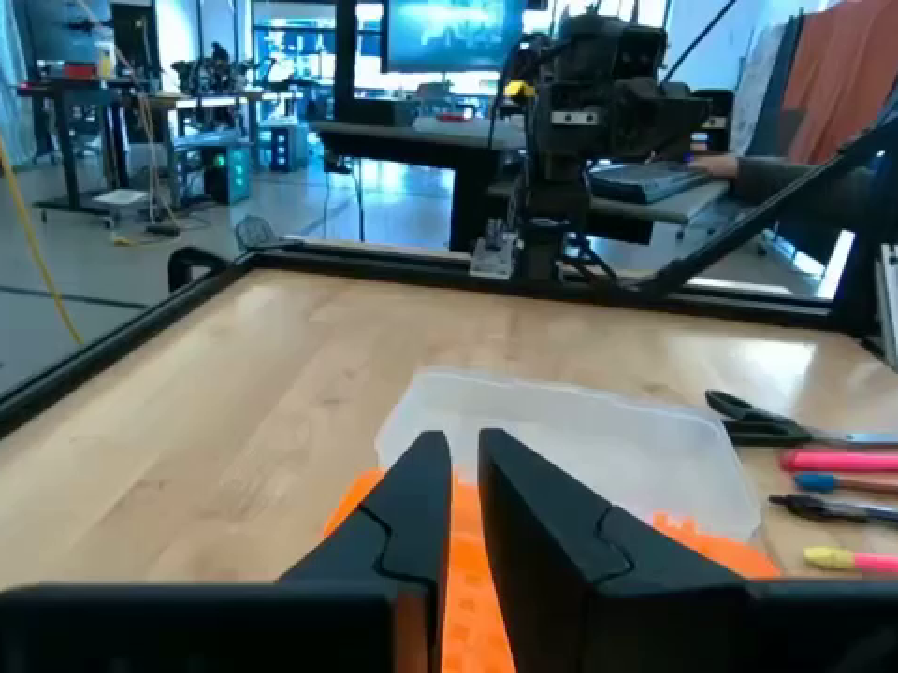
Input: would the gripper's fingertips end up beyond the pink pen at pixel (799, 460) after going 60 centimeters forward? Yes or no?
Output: Yes.
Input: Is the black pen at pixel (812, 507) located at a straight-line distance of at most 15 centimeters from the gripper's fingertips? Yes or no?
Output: No.
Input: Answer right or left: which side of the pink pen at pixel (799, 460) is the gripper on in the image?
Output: Left.
